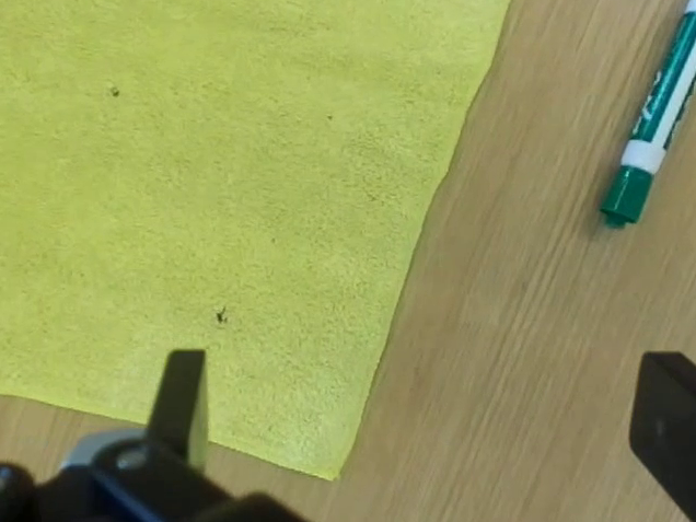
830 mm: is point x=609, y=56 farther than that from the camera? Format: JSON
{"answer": false}
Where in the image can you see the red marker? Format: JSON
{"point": null}
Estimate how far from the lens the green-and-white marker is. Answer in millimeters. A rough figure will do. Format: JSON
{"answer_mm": 383}
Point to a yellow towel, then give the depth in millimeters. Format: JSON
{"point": [61, 119], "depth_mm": 340}
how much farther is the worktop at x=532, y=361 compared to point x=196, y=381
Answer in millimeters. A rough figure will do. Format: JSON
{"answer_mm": 258}
